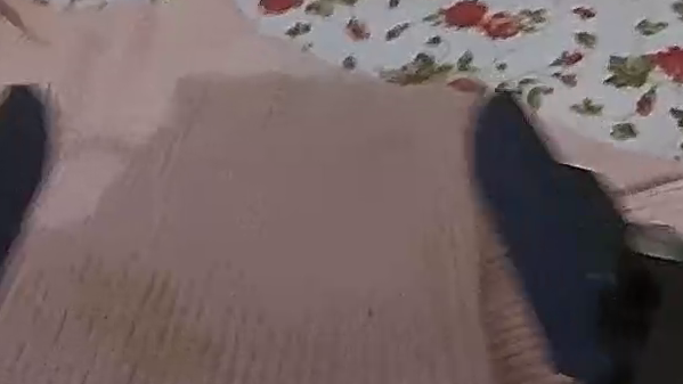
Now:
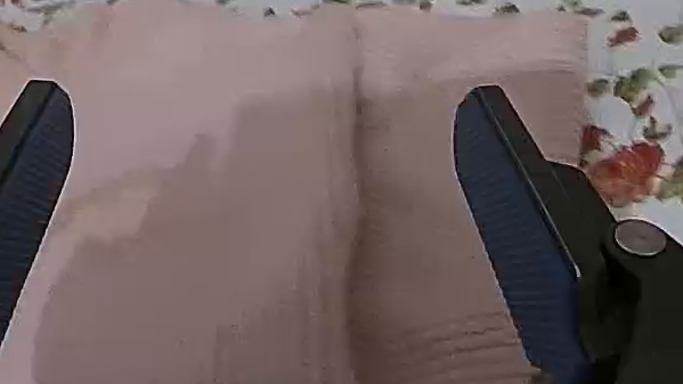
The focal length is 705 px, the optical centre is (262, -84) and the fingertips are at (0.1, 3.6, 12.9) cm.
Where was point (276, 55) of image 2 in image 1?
[363, 129]
